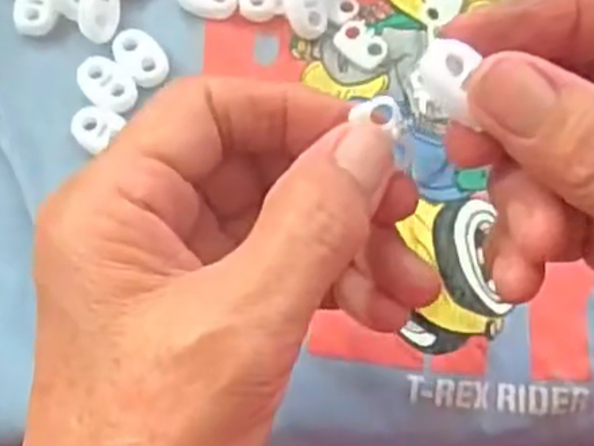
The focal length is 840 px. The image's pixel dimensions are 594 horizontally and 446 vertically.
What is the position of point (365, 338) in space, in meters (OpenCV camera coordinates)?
(0.021, 0.037, 0.267)

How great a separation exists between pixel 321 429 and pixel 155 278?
0.109 meters

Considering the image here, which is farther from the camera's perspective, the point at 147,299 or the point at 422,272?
the point at 422,272

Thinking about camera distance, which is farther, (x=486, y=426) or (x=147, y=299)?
(x=486, y=426)

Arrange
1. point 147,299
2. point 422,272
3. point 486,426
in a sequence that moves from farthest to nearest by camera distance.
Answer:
point 486,426, point 422,272, point 147,299

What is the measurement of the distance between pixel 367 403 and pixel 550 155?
10.7 cm

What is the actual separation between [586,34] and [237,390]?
0.373 feet

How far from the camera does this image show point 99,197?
7.05 inches

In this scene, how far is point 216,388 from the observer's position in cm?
16.2

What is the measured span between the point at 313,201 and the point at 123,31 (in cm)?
14.4

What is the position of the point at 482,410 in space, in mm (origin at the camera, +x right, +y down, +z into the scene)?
(57, 58, 264)

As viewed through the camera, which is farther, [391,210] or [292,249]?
[391,210]

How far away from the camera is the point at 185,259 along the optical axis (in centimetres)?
18.7

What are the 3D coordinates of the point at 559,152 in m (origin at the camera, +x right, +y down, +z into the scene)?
(0.056, -0.015, 0.188)

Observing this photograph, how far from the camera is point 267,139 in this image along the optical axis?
20.3 centimetres

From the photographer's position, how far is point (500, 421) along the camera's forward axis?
264 millimetres

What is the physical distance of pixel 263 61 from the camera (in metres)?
0.298

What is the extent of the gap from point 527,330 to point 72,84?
6.75 inches

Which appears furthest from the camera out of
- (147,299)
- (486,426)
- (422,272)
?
(486,426)

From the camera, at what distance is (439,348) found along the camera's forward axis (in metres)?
0.269

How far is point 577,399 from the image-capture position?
265mm

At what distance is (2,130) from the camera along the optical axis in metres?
0.278
